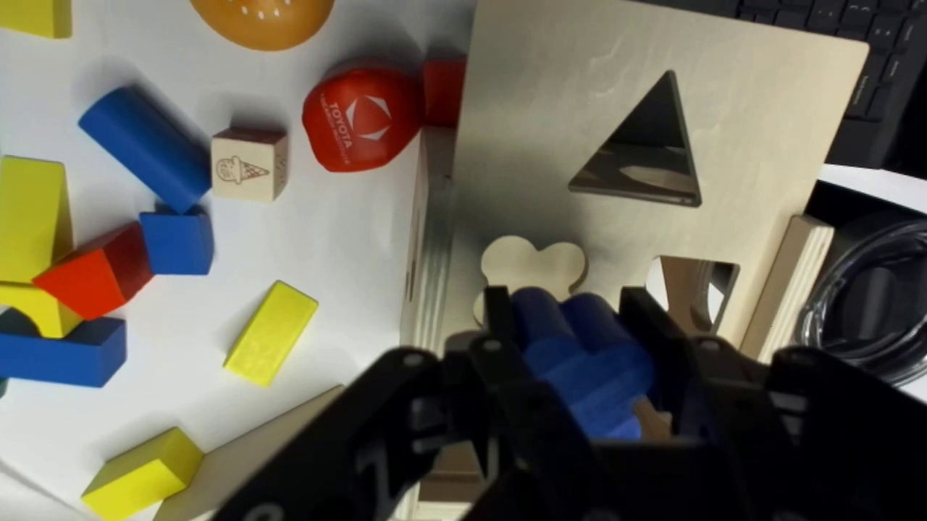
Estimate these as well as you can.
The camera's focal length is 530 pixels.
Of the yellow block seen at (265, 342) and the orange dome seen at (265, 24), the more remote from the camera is the yellow block.
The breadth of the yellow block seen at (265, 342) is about 2.9 centimetres.
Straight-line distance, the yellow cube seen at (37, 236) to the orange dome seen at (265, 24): 16.4 centimetres.
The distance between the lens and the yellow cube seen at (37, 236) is 27.5 centimetres.
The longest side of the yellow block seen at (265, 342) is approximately 5.9 centimetres.
